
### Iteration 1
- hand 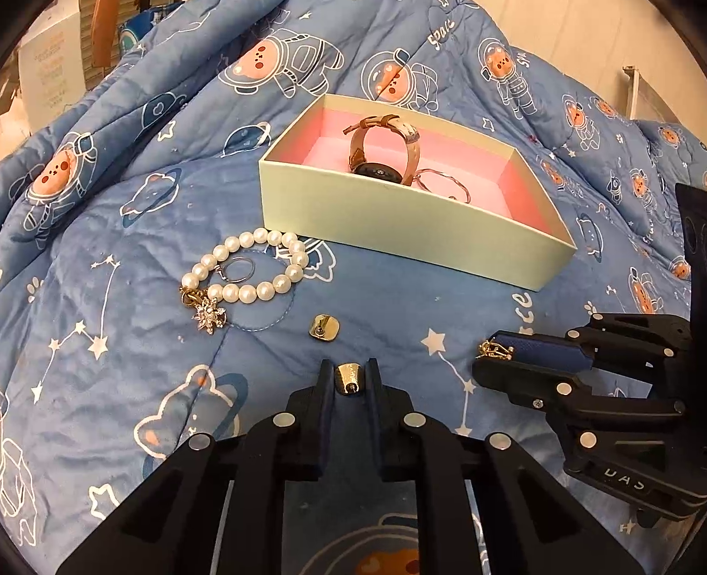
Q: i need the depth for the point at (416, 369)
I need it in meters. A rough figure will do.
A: 0.13

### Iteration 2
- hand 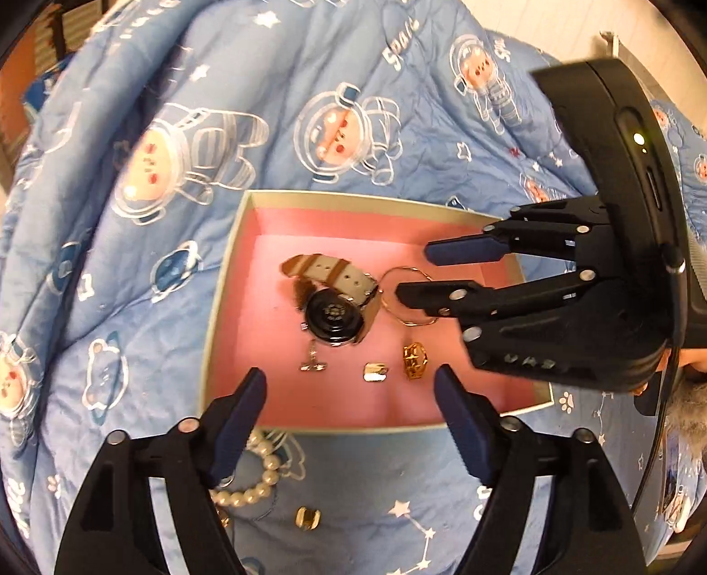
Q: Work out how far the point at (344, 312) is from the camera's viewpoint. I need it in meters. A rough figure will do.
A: 0.18
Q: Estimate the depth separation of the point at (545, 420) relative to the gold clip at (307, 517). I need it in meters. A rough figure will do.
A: 0.05

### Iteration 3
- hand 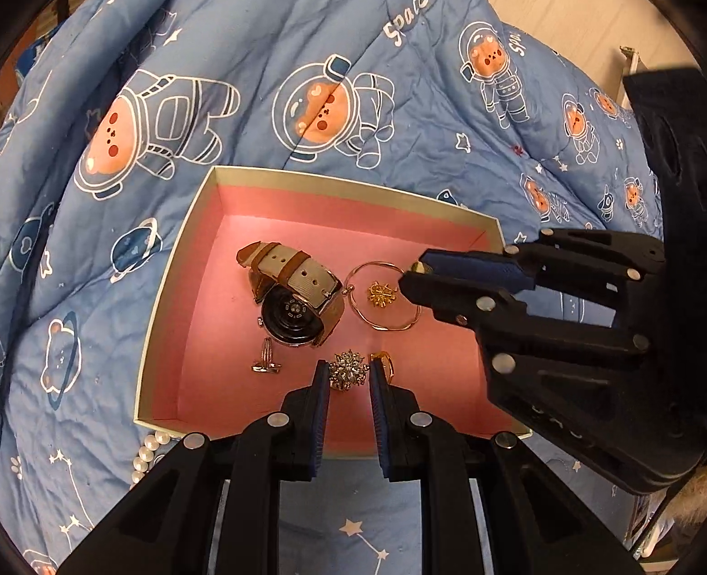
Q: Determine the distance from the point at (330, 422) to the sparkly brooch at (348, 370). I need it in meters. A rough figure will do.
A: 0.04
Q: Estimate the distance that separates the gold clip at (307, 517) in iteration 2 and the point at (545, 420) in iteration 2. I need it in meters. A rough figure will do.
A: 0.19
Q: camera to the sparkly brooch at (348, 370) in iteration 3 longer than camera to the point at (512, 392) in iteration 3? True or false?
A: true
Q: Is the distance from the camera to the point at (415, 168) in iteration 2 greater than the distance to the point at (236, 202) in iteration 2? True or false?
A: true
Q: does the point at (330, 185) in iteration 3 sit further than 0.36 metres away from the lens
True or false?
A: false
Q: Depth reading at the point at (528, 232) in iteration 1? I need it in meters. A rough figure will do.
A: 0.14
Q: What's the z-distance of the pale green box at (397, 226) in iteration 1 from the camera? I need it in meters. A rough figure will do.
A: 0.15
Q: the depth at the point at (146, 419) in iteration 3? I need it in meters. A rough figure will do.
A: 0.09
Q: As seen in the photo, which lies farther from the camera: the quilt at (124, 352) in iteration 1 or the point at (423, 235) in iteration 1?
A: point at (423, 235) in iteration 1
